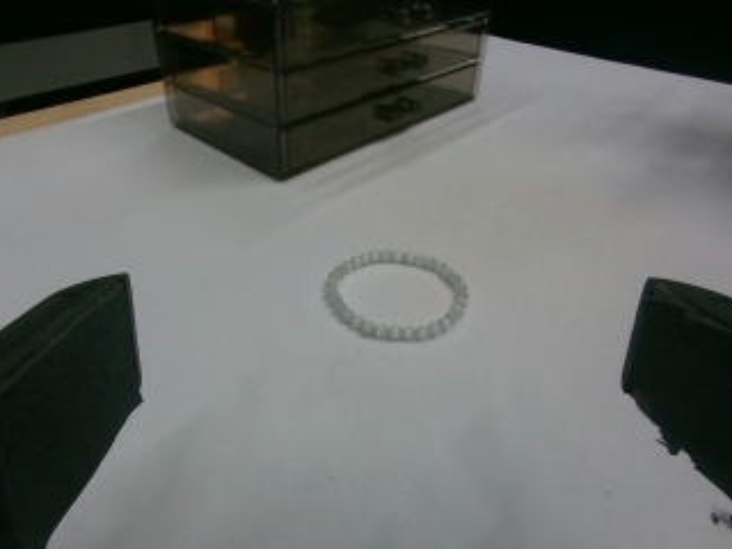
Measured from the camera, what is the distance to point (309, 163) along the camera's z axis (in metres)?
0.332

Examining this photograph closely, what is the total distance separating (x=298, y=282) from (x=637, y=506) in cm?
15.9

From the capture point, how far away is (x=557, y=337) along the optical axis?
0.222 m

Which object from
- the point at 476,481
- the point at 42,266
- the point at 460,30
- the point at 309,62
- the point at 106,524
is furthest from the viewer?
the point at 460,30

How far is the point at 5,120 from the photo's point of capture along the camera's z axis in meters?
0.377

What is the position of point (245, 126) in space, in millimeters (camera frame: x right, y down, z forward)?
(-78, -96, 318)

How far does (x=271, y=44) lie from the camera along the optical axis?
0.895ft

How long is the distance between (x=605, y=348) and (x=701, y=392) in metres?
0.151

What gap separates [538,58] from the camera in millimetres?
577

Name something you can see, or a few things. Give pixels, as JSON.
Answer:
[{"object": "bead bracelet", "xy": [396, 296]}]

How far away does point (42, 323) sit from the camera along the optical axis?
6.7 centimetres

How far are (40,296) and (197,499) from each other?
13.4 cm

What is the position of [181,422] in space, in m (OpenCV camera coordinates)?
(-0.067, 0.053, 0.175)

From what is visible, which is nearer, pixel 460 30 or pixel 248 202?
pixel 248 202

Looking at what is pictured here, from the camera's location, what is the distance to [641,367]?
8.8cm

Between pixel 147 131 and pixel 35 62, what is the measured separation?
149.5 centimetres

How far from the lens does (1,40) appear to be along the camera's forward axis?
1.391 metres

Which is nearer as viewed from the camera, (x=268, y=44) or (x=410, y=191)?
(x=268, y=44)
